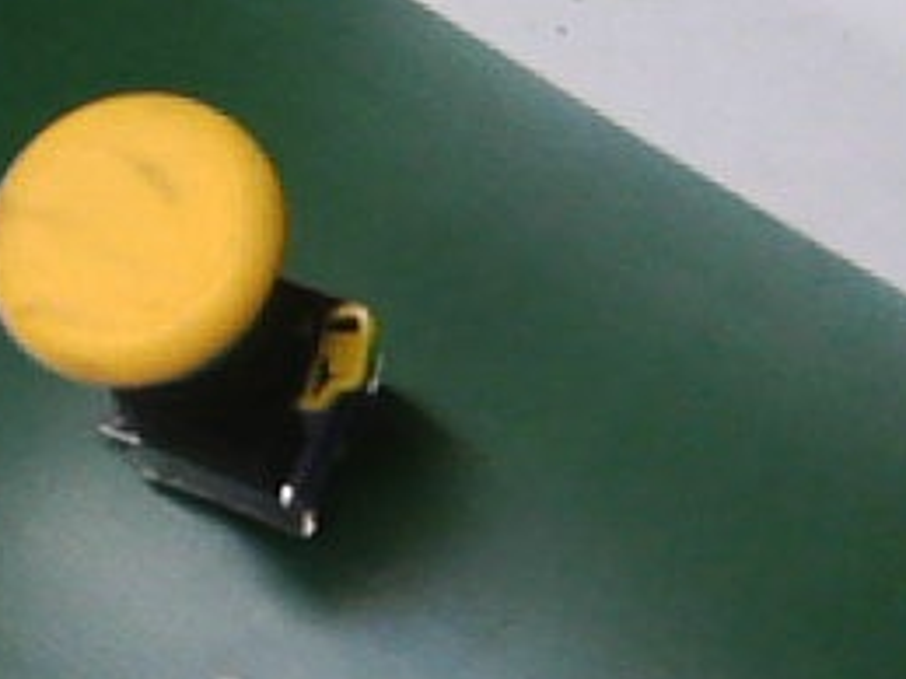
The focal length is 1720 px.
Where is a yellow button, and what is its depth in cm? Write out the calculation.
Pixel: (134, 243)
Edge pixels: (27, 349), (244, 131)
Size in the image = √((244 - 27)² + (349 - 131)²) = 308 px
Actual size ≈ 3.5 cm
Depth = focal length × actual size / size in the image = 1720 × 3.5 / 308 = 19.5 cm
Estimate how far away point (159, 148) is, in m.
0.197
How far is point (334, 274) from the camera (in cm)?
28.4
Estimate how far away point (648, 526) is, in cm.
26.3
